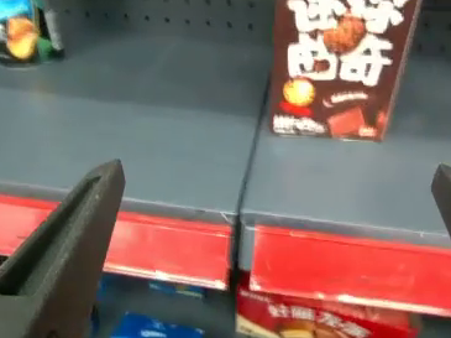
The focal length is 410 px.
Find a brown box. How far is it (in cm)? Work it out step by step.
Pixel: (346, 3)
Endpoints: (274, 45), (407, 52)
Size in pixels = √((407 − 274)² + (52 − 45)²) = 133 px
Real size ≈ 8.4 cm
Depth = focal length × real size ÷ size in pixels = 410 × 8.4 ÷ 133 = 25.9 cm
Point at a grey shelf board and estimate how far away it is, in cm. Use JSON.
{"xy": [326, 186], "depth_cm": 25.5}
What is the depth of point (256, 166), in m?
0.268
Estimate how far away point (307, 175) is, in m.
0.263
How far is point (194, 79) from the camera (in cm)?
36.4
